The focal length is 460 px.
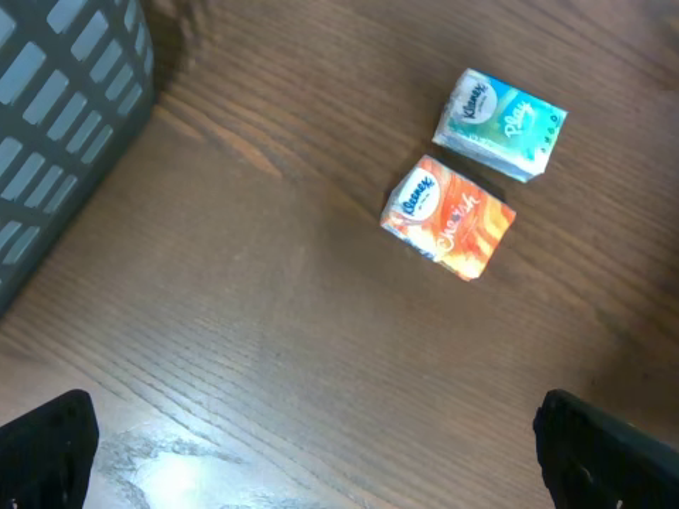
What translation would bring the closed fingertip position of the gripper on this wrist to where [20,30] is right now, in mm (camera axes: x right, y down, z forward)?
(-111, -117, 66)

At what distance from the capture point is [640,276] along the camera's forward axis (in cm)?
33.9

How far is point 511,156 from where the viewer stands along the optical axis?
0.312 m

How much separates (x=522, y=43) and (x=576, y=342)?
226 mm

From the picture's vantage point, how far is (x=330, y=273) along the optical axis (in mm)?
318

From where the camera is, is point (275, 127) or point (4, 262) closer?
point (4, 262)

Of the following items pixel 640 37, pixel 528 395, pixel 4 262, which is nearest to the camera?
pixel 4 262

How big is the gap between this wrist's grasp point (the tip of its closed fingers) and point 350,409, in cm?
22.4

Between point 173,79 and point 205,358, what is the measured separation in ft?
0.658

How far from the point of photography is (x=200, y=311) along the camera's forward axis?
0.306 metres

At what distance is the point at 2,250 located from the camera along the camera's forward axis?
9.21 inches

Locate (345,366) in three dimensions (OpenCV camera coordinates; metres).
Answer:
(0.004, 0.076, 0.311)

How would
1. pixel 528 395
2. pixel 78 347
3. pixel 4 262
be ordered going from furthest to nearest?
pixel 528 395
pixel 78 347
pixel 4 262

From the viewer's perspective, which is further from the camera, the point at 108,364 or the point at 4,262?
the point at 108,364

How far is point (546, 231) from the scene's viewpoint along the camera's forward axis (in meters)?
0.337

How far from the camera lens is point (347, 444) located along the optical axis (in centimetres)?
30.4

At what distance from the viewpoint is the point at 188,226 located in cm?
31.3

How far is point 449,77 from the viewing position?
0.347 metres

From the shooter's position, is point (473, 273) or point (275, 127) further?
point (275, 127)

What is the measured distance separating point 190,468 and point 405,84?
0.307 metres

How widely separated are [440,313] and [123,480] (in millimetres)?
237

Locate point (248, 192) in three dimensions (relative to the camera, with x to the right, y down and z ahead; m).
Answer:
(-0.065, -0.043, 0.320)

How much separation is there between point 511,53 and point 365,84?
4.53 inches

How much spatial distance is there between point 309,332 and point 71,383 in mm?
161

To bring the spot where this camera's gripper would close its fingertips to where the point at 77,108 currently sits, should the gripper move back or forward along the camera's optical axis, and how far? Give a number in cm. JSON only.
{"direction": "forward", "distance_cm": 12.5}

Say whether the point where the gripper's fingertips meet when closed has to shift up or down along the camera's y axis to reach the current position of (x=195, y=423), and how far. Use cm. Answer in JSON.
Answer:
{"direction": "down", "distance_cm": 7.8}

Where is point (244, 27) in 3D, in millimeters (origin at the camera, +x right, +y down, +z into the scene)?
(-71, -169, 337)
